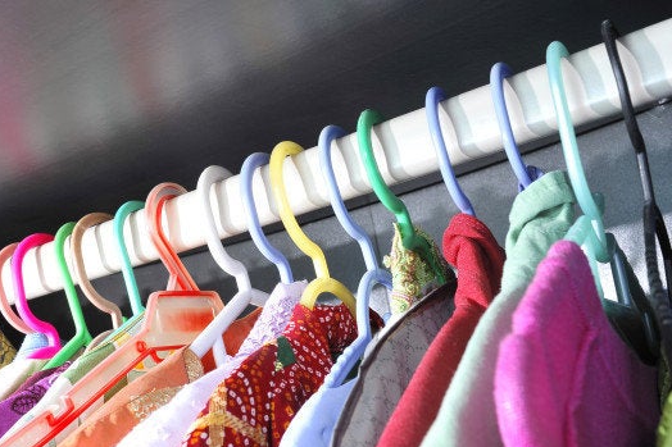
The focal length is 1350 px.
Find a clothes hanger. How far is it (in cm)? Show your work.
Location: (650, 204)
Edges: (607, 19), (671, 357)
Apparent size = √((671 − 607)² + (357 − 19)²) = 344 px
Actual size ≈ 20.0 cm
Distance from the camera = focal length × actual size ÷ apparent size = 1350 × 20.0 ÷ 344 = 78.5 cm
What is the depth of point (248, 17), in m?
0.960
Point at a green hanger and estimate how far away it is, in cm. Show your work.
Location: (390, 196)
Edges: (359, 117), (439, 282)
Apparent size = √((439 − 359)² + (282 − 117)²) = 183 px
Actual size ≈ 12.3 cm
Distance from the camera = focal length × actual size ÷ apparent size = 1350 × 12.3 ÷ 183 = 90.7 cm
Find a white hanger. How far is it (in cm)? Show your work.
Location: (228, 268)
Edges: (216, 165), (223, 360)
Apparent size = √((223 − 216)² + (360 − 165)²) = 195 px
Actual size ≈ 14.5 cm
Distance from the camera = focal length × actual size ÷ apparent size = 1350 × 14.5 ÷ 195 = 100.4 cm
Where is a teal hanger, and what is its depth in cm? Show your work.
Location: (595, 231)
Edges: (546, 49), (646, 361)
Apparent size = √((646 − 546)² + (361 − 49)²) = 328 px
Actual size ≈ 19.5 cm
Distance from the camera = focal length × actual size ÷ apparent size = 1350 × 19.5 ÷ 328 = 80.3 cm
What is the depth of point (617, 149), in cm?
110.3
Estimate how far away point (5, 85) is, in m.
1.043
